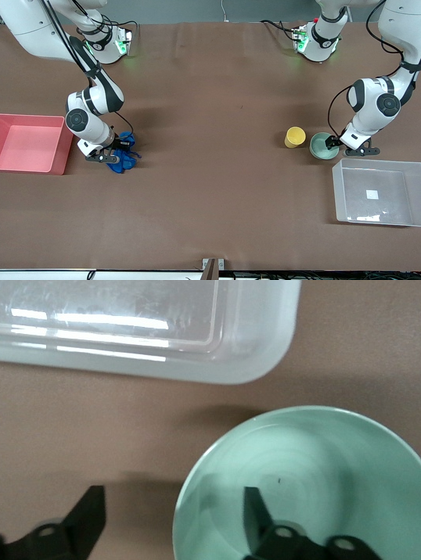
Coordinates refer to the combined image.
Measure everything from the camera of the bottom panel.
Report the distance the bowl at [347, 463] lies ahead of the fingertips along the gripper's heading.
0.8 centimeters
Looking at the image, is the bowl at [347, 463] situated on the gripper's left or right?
right
